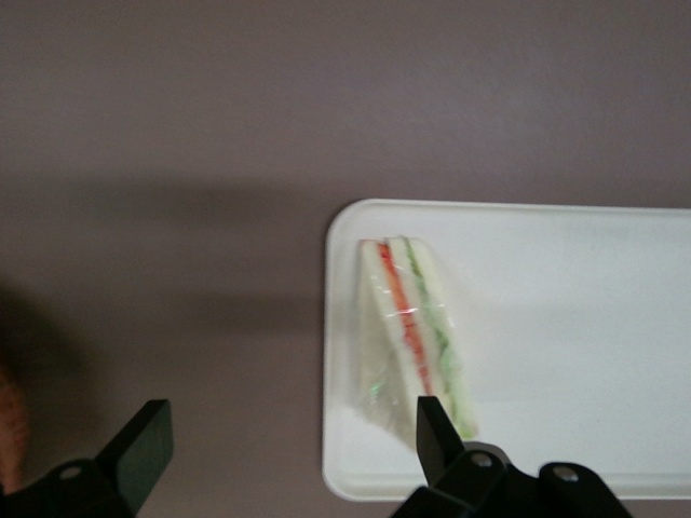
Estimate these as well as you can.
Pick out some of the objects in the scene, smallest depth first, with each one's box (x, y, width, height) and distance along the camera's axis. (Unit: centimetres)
1. wrapped sandwich: [358, 237, 119, 211]; 31.2 cm
2. white rectangular tray: [323, 200, 368, 301]; 34.5 cm

